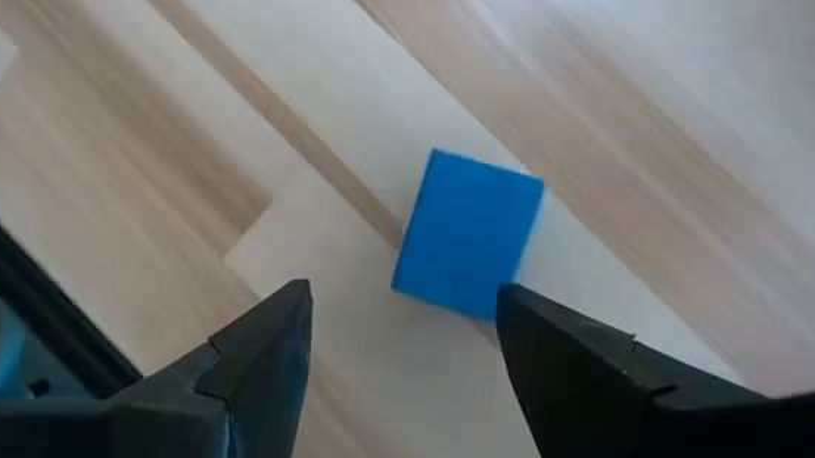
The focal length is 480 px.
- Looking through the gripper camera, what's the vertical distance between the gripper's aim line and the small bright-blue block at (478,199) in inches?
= 0.7 up
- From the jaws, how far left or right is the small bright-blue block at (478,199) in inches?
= 0.8 to the right
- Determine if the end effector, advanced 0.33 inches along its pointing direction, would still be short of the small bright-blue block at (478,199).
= Yes.
